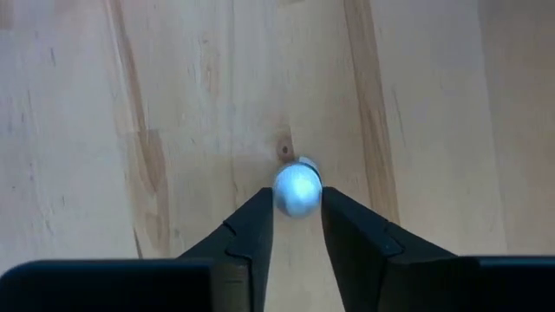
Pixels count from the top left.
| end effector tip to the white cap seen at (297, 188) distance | 0.007 meters |
